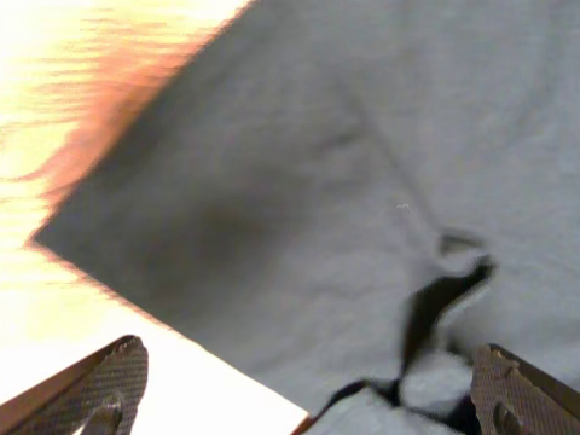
Prompt: From the fingertips, how would one move along the gripper's axes to arrive at the garment at (500, 110) in inches? Leave out the unit. Use signs: + is right and up and forward.
Response: [4.1, 1.2, 5.8]

